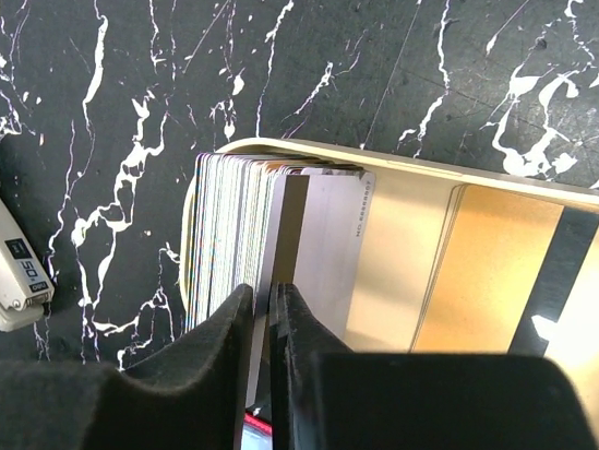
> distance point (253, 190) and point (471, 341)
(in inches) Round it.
Estimated: 5 inches.
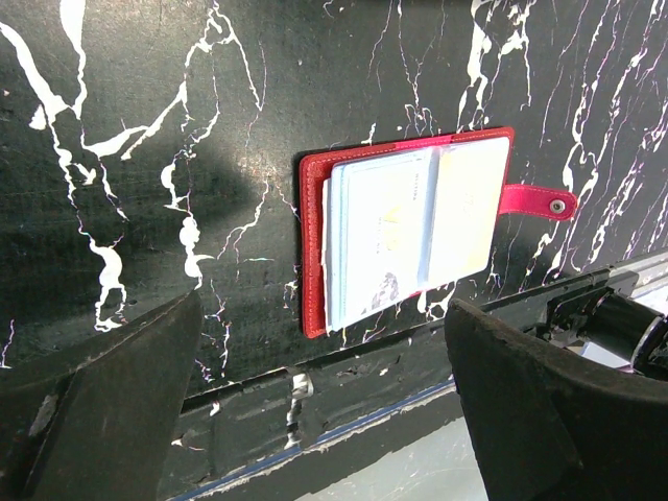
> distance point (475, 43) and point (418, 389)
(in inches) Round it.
Estimated: 10 inches.
